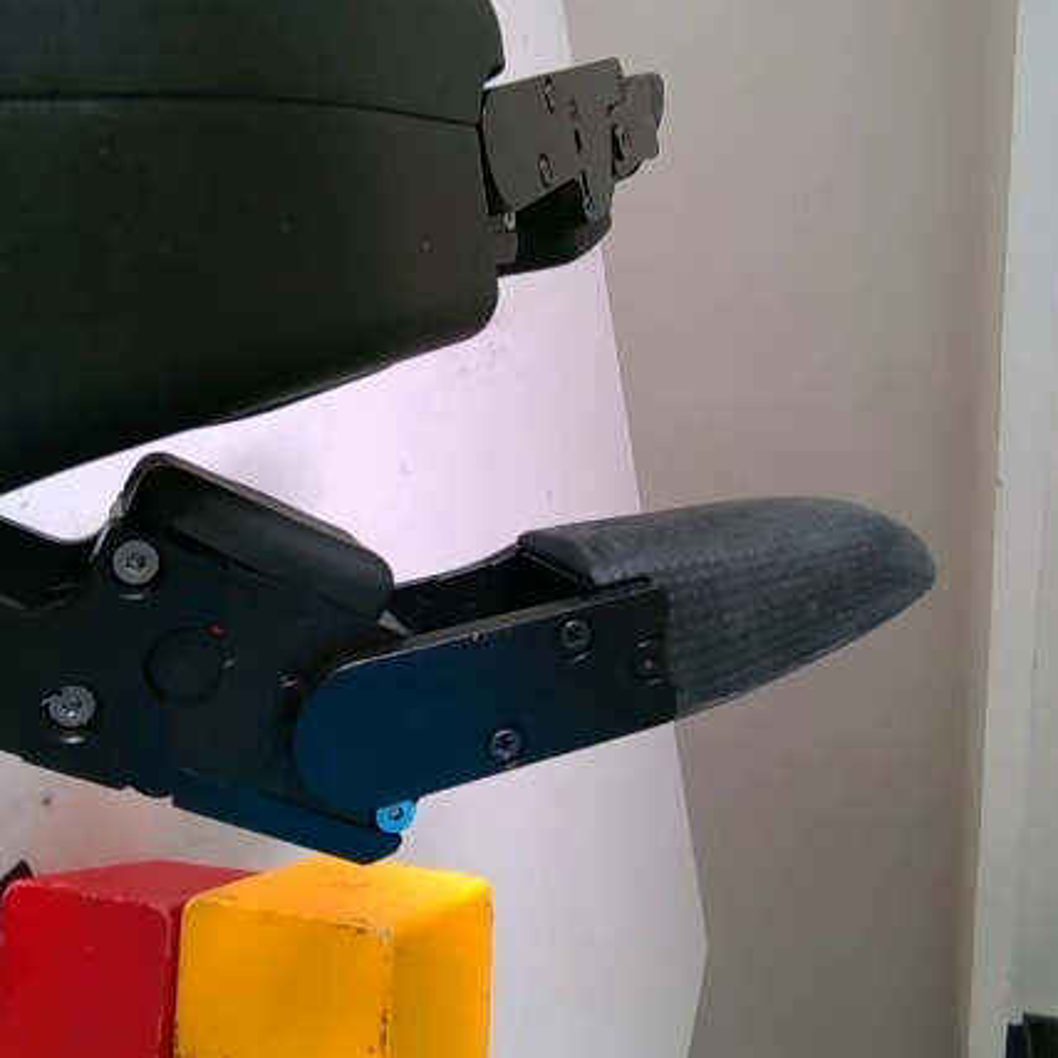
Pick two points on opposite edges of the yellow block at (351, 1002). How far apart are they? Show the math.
True size ≈ 6.3 cm
Edges: (179, 1002), (489, 1002)
Size in the image = 489 - 179 = 310 px
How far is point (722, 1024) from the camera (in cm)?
87.4
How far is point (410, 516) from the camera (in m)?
0.377
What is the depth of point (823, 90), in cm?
52.6
